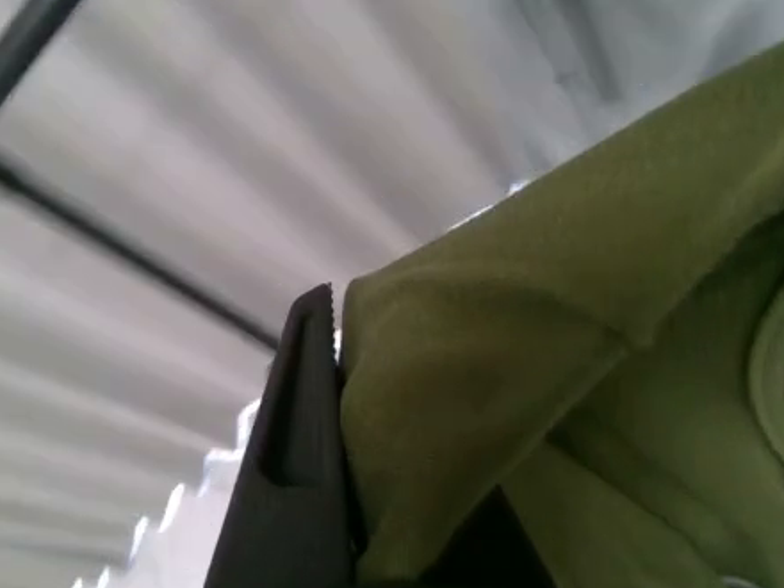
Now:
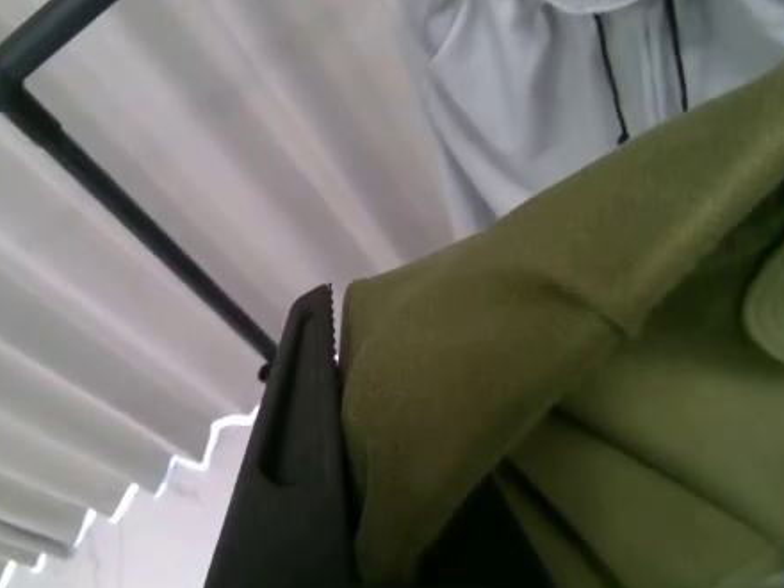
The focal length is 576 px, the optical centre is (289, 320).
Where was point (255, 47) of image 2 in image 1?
[211, 41]
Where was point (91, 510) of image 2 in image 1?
[143, 517]
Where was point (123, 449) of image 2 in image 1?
[160, 458]
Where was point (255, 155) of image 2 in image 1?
[232, 149]
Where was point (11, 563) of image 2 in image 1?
[77, 586]
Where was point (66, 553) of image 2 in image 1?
[124, 568]
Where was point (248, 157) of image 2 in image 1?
[225, 152]
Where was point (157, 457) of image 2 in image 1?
[193, 456]
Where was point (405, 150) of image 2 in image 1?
[381, 115]
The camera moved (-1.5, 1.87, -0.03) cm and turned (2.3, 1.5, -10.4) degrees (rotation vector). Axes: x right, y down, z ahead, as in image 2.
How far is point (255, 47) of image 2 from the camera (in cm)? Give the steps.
Same point in image 1: (211, 41)
Lens distortion: small
With the camera's turn undone = (211, 41) rotated by (-2.3, -1.5, 10.4) degrees = (246, 58)
Shift in y = 58 − 47 = 11 px
Pixels from centre = 58 − 320 = -262 px
Depth = (focal length × move down − pixels from centre × move ahead) ÷ shift = (576 × 1.87 − (-262) × (-0.03)) ÷ 11 = (1077.12 − 7.86) ÷ 11 = 1069.26 ÷ 11 = 97.2 cm
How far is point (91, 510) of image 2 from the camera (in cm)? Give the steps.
Same point in image 1: (143, 517)
Lens distortion: small
With the camera's turn undone = (143, 517) rotated by (-2.3, -1.5, 10.4) degrees = (89, 513)
Shift in y = 513 − 510 = 3 px, too small to triangulate
Estimated depth ≈ 173.8 cm
